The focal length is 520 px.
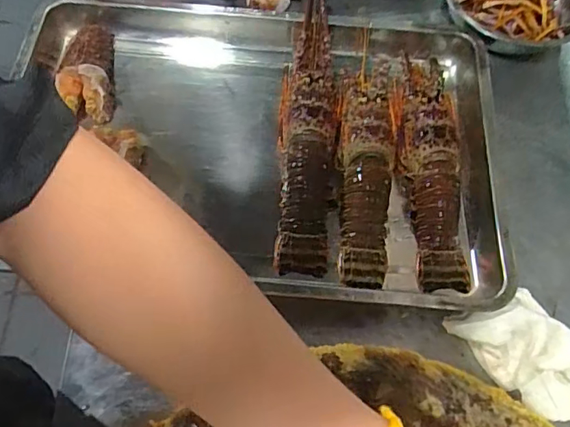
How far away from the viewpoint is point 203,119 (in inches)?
25.77

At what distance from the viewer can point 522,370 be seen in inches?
20.59

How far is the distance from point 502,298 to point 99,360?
41.9cm

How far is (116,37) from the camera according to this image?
686 mm

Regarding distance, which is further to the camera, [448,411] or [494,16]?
[494,16]

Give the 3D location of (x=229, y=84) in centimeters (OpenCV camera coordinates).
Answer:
(-7.2, -16.7, 67.4)

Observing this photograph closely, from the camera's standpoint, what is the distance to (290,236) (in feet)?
1.93

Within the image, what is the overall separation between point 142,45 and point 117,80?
0.07m

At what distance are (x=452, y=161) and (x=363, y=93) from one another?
130 millimetres

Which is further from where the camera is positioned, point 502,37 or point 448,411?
point 502,37

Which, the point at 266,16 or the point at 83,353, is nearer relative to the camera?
the point at 83,353

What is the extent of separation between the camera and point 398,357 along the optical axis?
0.41 meters

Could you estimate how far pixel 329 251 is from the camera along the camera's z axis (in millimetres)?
581

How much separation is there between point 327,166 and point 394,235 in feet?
0.36

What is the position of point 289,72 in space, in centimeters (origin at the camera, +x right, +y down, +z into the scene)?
(0.6, -18.2, 67.1)

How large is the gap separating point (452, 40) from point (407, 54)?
6.1cm

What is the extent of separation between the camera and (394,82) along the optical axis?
0.66 m

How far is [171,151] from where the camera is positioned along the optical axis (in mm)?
638

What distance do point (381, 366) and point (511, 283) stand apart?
0.22m

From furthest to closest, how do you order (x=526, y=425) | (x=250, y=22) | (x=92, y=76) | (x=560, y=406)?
(x=250, y=22) → (x=92, y=76) → (x=560, y=406) → (x=526, y=425)

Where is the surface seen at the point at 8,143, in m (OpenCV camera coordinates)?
(-0.117, -0.029, 0.219)

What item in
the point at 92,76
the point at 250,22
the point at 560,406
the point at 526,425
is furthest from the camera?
the point at 250,22

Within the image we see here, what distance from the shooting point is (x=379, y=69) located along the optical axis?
2.180 feet
